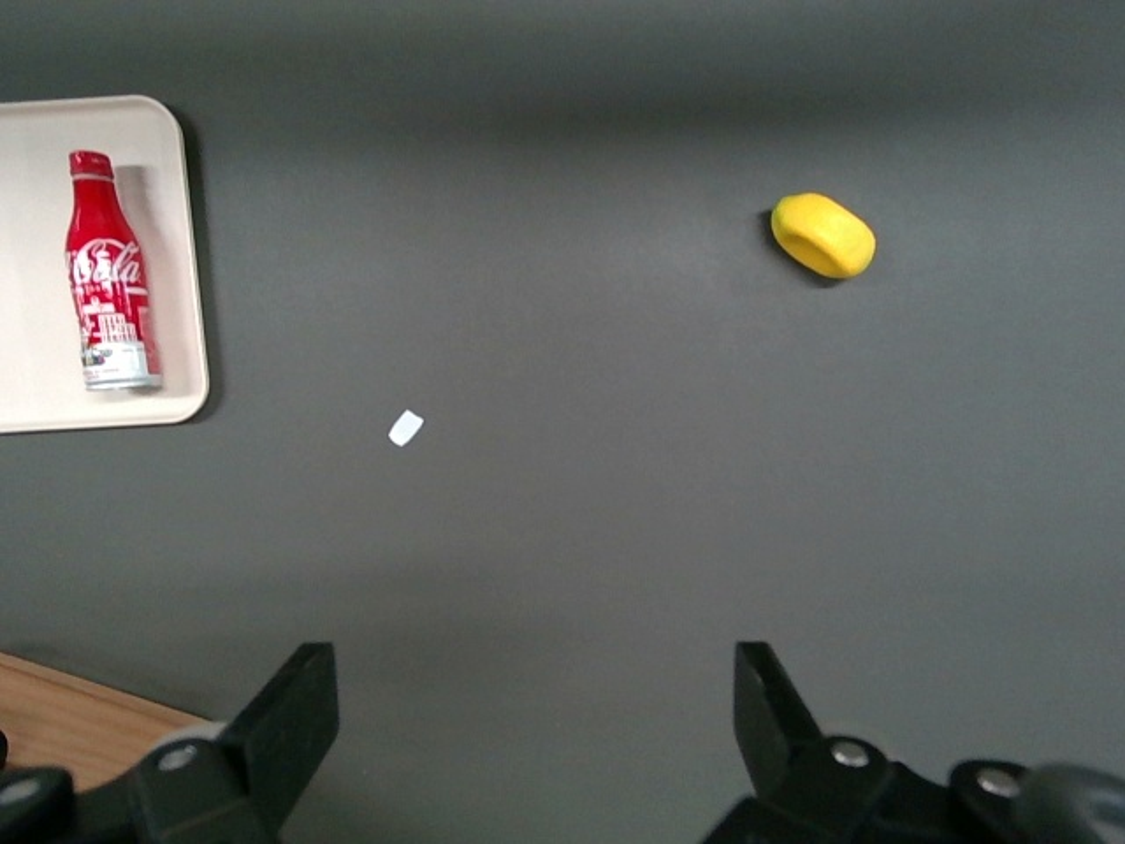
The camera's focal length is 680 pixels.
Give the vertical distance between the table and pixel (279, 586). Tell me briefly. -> Its height is 0.0 inches.
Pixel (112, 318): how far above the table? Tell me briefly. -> Its height is 1.8 inches.
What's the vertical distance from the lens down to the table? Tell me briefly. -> It's 22.8 inches up.
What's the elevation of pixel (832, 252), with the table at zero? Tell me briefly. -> Its height is 1.8 inches.
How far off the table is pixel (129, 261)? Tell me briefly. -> Its height is 1.4 inches.
